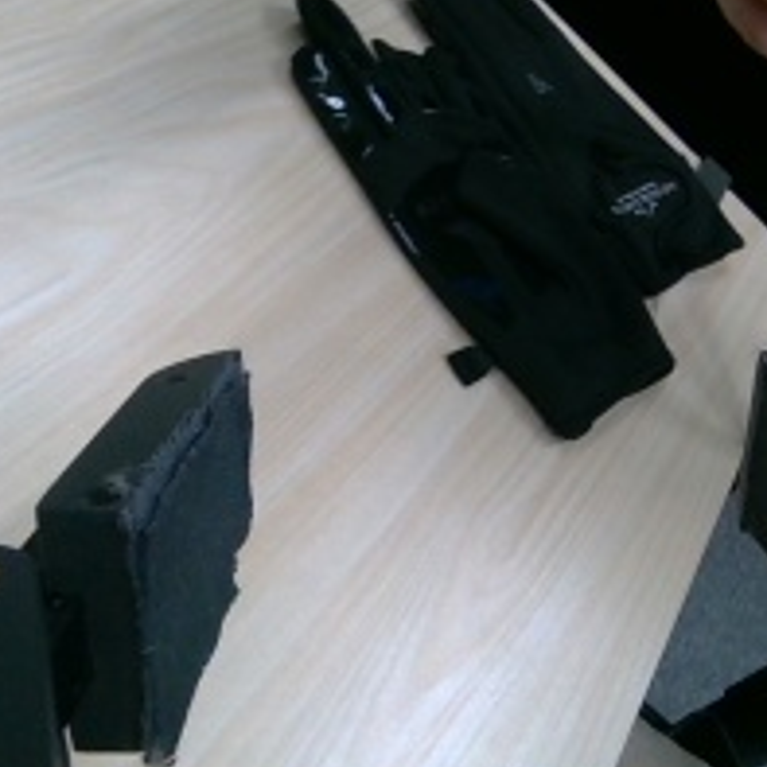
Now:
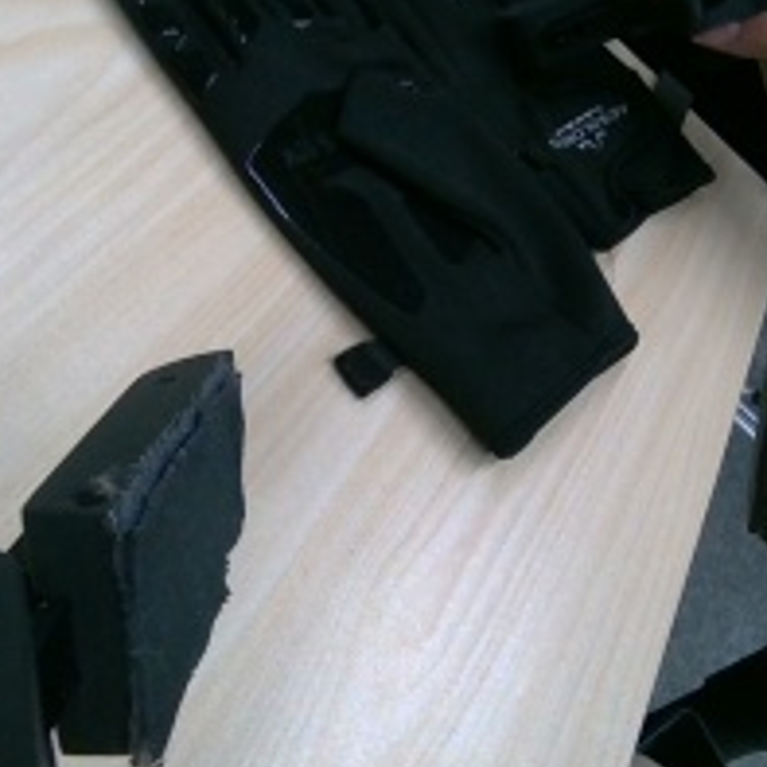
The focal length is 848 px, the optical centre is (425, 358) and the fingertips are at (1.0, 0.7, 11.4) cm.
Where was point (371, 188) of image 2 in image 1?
[477, 236]
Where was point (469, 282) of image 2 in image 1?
[546, 309]
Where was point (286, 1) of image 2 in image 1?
[418, 95]
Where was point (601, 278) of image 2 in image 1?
[648, 316]
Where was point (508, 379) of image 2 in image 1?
[572, 383]
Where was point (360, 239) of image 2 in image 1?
[468, 272]
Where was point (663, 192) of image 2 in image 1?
[701, 254]
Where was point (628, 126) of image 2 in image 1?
[676, 198]
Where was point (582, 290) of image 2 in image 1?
[631, 322]
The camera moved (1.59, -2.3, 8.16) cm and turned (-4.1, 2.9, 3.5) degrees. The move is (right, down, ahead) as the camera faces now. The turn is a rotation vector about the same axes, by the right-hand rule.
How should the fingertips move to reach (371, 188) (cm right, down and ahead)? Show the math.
Same point in image 1: (477, 236)
Lens distortion: small
With the camera's turn undone = (477, 236) rotated by (4.1, -2.9, -3.5) degrees = (425, 172)
Disparity in x = 425 - 371 = 54 px
Pixels from centre = 425 - 425 = 0 px
Depth = (focal length * move right - pixels from centre * move ahead) / disparity = (848 * 1.59 - 0 * 8.16) / 54 = (1348.32 - 0) / 54 = 1348.32 / 54 = 25.0 cm
Right of the camera = (x - centre x) * depth / focal length = (371 - 425) * 25.0 / 848 = -1.6 cm
Down from the camera = (y - centre y) * depth / focal length = (188 - 358) * 25.0 / 848 = -5.0 cm
Offset = (right, down, depth) - fingertips = (-1.6, -5.0, 25.0) - (1.0, 0.7, 11.4) = (-2.6, -5.7, 13.6) cm
Between the fingers? no
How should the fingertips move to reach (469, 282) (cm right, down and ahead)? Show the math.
Same point in image 1: (546, 309)
Lens distortion: small
With the camera's turn undone = (546, 309) rotated by (4.1, -2.9, -3.5) degrees = (498, 242)
Disparity in y = 242 - 282 = -40 px
Pixels from centre = 242 - 358 = -116 px
Depth = (focal length * move down - pixels from centre * move ahead) / disparity = (848 * (-2.3) - (-116) * 8.16) / (-40) = (-1950.4 - (-946.56)) / (-40) = -1003.84 / (-40) = 25.1 cm
Right of the camera = (x - centre x) * depth / focal length = (469 - 425) * 25.1 / 848 = 1.3 cm
Down from the camera = (y - centre y) * depth / focal length = (282 - 358) * 25.1 / 848 = -2.2 cm
Offset = (right, down, depth) - fingertips = (1.3, -2.2, 25.1) - (1.0, 0.7, 11.4) = (0.3, -2.9, 13.7) cm
Between the fingers? no
